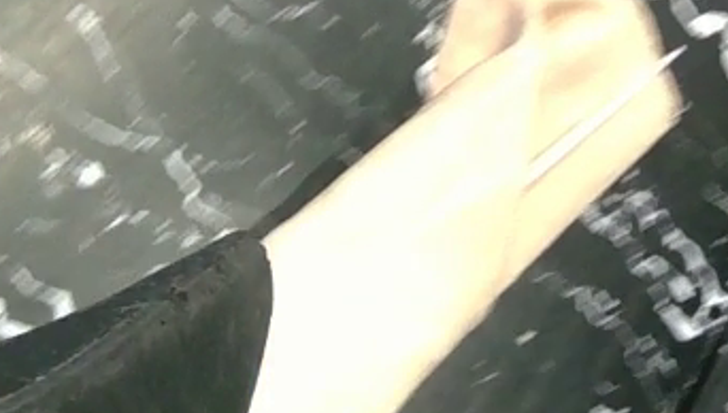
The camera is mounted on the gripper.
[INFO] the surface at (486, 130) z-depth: 37.3 centimetres
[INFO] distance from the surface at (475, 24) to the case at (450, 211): 9.0 centimetres
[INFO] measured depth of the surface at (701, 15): 48.6 centimetres
